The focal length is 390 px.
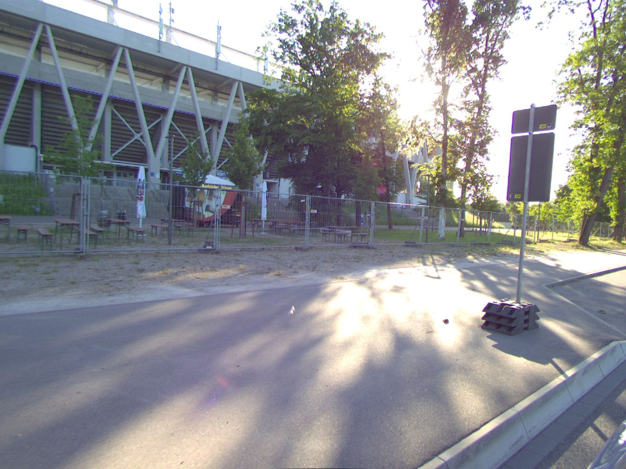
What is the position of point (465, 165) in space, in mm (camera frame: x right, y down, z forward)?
(10581, -4656, 26679)

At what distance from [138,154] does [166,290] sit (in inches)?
2715

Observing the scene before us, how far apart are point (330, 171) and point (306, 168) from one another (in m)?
1.81

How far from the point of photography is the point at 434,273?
33.1ft

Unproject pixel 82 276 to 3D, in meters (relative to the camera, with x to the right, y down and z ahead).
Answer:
(-4.29, 0.76, 7.39)

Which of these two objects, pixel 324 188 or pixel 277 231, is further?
pixel 324 188

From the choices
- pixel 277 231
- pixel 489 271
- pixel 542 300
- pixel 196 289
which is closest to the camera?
pixel 196 289

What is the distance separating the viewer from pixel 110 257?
998 centimetres

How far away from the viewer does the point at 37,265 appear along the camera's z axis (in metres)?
8.38

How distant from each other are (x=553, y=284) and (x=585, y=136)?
973 inches

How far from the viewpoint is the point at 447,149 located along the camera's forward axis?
26.5 meters

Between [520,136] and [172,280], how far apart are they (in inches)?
253

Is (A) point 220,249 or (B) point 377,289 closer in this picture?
(B) point 377,289

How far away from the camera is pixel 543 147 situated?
16.9 feet

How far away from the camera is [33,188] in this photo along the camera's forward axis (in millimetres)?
37409

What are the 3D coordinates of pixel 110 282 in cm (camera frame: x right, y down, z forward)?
(-358, 82, 698)

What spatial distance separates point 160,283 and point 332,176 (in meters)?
23.2

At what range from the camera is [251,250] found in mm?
13017

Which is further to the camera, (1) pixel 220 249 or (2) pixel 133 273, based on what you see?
(1) pixel 220 249

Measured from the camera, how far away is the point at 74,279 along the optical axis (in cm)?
708

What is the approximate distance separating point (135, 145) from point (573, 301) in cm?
6948

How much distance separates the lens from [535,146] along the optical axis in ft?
17.2

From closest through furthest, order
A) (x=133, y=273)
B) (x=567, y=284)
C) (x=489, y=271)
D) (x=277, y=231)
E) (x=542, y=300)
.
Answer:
(x=542, y=300), (x=133, y=273), (x=567, y=284), (x=489, y=271), (x=277, y=231)
